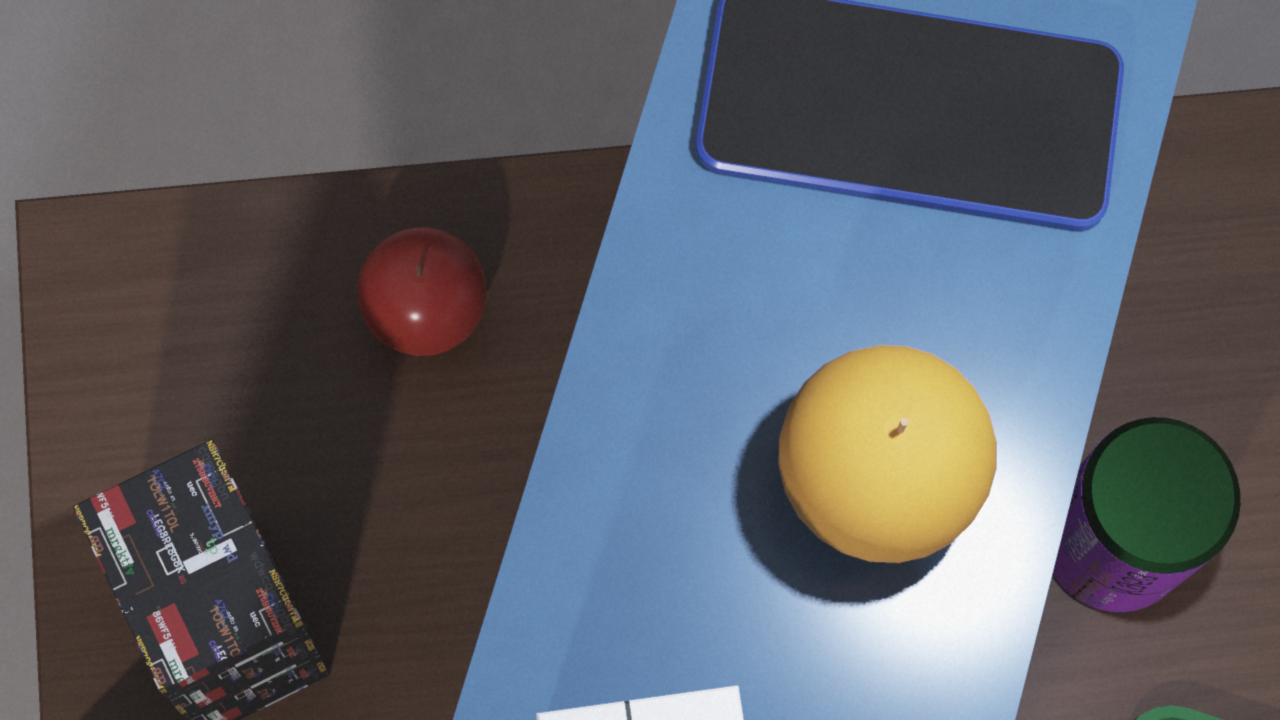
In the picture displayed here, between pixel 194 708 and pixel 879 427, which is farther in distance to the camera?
pixel 194 708

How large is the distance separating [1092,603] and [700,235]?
45.7cm

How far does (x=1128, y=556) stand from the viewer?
3.977 ft

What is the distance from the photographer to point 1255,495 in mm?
1334

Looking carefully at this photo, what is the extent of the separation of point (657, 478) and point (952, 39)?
0.191 m

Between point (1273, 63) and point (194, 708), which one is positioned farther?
point (1273, 63)

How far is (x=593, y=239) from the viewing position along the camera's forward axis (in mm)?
1358

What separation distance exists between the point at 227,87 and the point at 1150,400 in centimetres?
118.3

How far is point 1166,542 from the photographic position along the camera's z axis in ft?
3.980

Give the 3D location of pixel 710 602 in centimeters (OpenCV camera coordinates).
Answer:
(2.4, 8.2, 89.4)

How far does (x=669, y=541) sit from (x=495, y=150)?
1441mm

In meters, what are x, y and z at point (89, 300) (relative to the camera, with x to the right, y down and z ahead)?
(-0.278, -0.030, 1.340)

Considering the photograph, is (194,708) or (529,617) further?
(194,708)

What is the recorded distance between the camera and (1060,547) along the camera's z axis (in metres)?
1.282

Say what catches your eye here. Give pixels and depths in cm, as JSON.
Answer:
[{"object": "box", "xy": [200, 588], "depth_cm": 114.3}, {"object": "phone", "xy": [913, 109], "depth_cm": 93.4}]

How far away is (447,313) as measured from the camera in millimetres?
1291

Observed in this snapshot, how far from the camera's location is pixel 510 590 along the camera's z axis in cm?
89.2

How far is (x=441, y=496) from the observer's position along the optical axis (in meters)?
1.319
